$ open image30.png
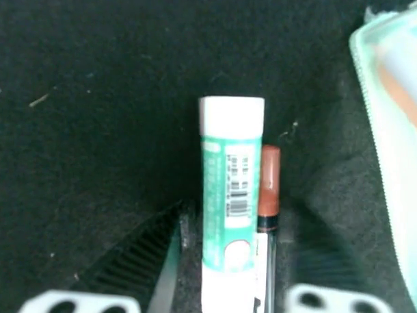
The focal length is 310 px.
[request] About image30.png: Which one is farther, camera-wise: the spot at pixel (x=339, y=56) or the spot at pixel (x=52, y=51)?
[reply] The spot at pixel (x=339, y=56).
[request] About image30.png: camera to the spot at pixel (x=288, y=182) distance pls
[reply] 0.144 metres.
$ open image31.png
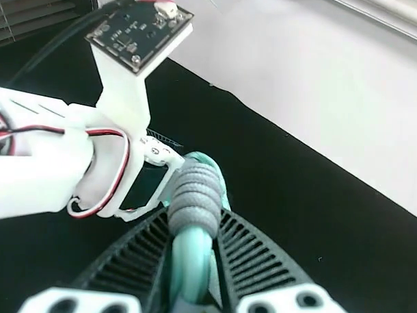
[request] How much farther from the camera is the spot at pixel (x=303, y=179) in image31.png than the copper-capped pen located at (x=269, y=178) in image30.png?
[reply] 0.419 metres.
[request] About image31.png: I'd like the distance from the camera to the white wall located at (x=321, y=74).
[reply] 0.460 metres.
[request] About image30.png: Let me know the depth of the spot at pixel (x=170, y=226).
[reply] 0.110 metres.
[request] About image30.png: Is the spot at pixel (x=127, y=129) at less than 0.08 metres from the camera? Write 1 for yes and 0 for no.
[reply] 0
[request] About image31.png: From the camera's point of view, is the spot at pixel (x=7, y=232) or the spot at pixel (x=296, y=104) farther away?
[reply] The spot at pixel (x=296, y=104).
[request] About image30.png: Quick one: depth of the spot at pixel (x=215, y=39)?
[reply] 0.122 metres.
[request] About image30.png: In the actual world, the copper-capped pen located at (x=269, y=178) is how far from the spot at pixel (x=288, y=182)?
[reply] 0.024 metres.
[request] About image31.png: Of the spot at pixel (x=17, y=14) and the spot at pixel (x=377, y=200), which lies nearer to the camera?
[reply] The spot at pixel (x=377, y=200).
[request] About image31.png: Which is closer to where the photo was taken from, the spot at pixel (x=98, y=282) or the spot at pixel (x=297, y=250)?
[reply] The spot at pixel (x=98, y=282).
